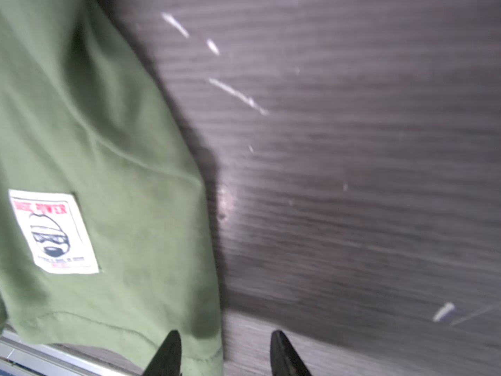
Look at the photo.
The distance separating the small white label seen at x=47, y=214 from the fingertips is 3.4 inches.
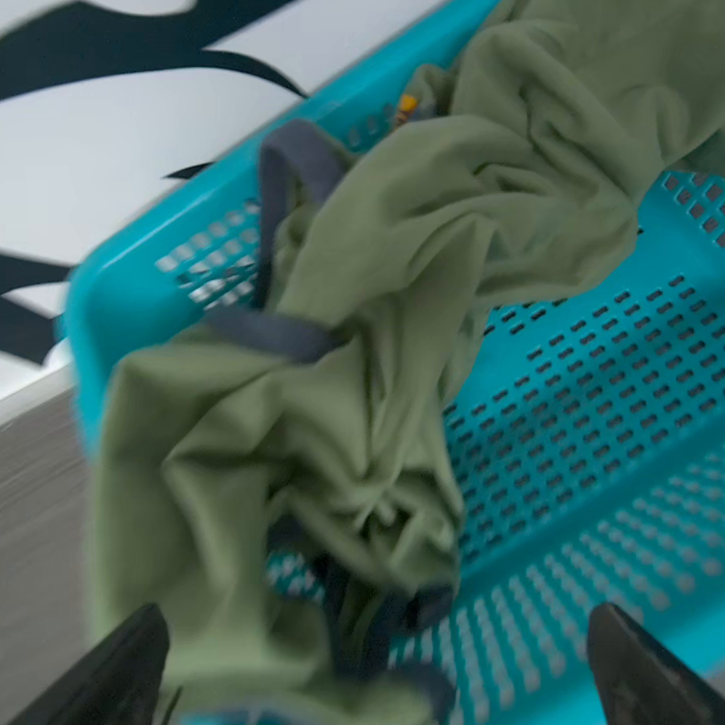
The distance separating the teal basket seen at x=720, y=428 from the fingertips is 8.6 inches.
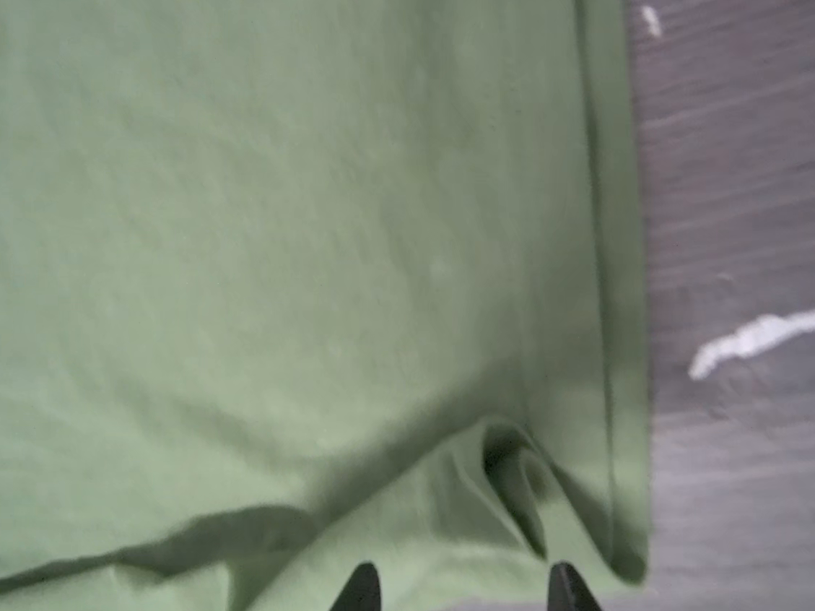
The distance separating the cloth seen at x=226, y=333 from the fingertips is 3.8 inches.
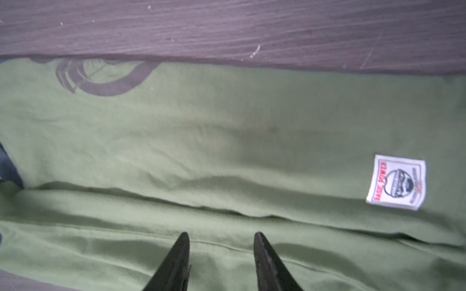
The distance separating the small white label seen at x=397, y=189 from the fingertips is 5.9 inches.
